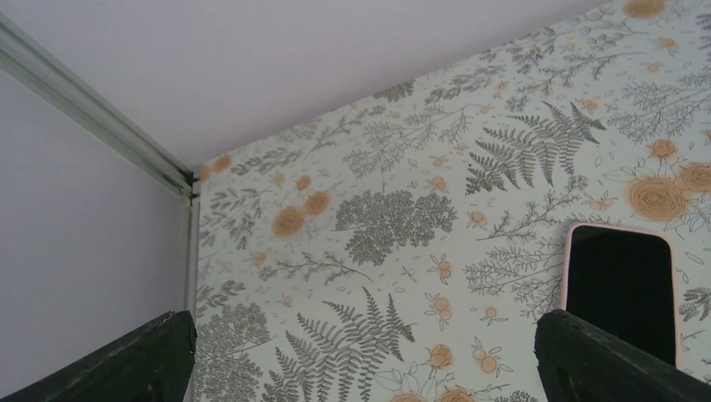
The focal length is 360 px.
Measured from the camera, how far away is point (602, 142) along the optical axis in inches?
14.17

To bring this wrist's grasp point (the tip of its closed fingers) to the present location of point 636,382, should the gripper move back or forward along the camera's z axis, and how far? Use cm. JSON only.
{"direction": "back", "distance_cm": 3.5}

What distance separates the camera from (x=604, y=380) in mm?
68

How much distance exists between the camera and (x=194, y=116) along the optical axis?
47.4 centimetres

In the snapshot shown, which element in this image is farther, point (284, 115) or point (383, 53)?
point (284, 115)

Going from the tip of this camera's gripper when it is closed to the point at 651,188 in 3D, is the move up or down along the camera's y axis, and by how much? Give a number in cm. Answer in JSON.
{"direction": "up", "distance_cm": 4.5}

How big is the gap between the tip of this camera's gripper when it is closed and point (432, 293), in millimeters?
256

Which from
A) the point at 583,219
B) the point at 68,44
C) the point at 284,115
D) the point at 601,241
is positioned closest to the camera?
the point at 601,241

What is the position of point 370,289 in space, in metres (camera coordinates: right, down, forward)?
(0.013, 0.087, 0.356)

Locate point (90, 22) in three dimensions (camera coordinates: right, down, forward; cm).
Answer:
(-26.5, -17.7, 35.8)

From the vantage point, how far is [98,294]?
35.5 centimetres

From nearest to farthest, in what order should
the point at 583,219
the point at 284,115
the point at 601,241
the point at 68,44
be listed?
the point at 601,241
the point at 583,219
the point at 68,44
the point at 284,115

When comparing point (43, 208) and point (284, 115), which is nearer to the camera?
point (43, 208)

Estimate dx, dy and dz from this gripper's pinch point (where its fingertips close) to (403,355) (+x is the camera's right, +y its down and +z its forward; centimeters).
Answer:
(3.9, 10.2, 22.1)

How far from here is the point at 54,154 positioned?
1.192 ft

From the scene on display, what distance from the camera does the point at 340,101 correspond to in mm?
506

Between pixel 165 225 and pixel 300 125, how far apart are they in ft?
0.742

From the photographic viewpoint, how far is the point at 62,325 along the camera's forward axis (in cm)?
31.4

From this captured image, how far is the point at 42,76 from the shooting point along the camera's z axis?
36.6 cm

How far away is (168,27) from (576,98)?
445 mm

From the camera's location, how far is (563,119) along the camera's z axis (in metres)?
0.387

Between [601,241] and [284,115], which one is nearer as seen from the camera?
[601,241]

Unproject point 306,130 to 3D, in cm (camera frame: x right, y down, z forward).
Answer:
(-6.9, -9.5, 49.6)

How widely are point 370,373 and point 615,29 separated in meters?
0.475

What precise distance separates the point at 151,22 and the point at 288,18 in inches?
5.52

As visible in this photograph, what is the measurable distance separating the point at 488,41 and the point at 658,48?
0.182m

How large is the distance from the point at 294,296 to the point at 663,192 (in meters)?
0.359
